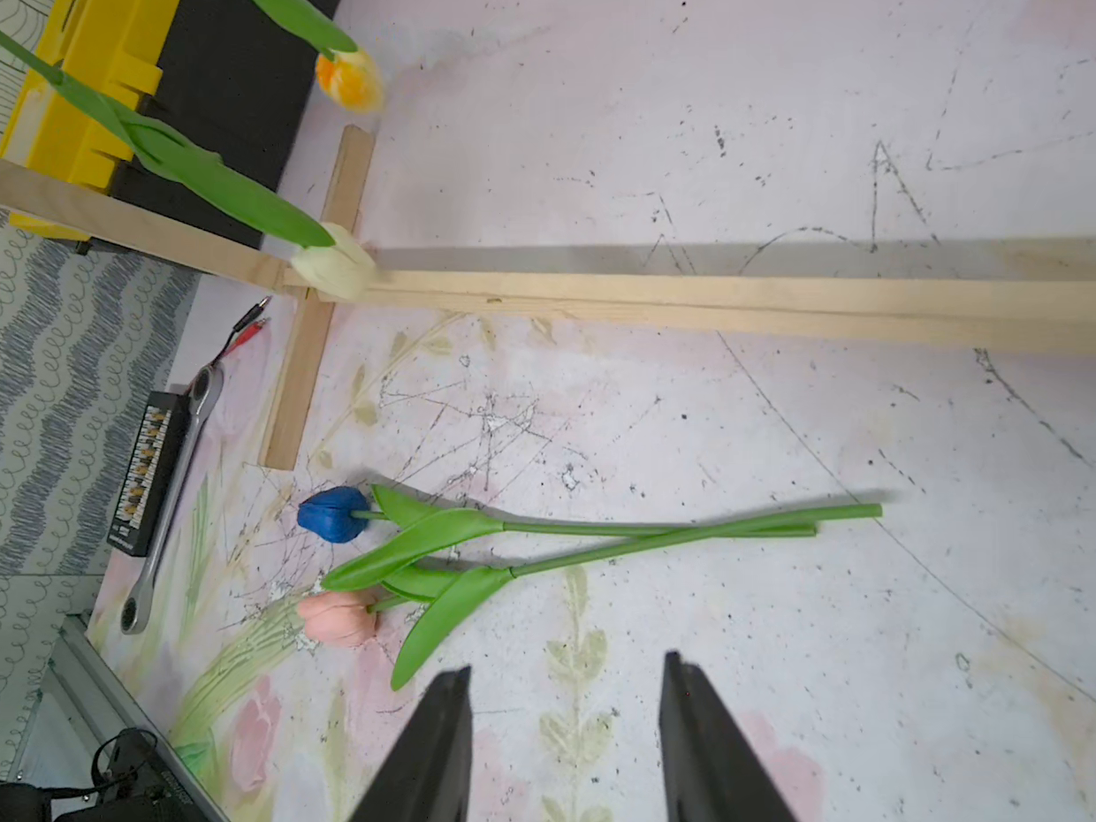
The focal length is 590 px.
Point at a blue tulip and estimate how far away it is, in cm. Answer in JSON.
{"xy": [328, 518], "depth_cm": 37.6}
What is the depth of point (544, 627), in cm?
30.6
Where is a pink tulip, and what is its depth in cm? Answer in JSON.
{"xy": [339, 621], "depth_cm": 35.1}
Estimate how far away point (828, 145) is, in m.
0.284
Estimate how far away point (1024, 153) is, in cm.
23.7
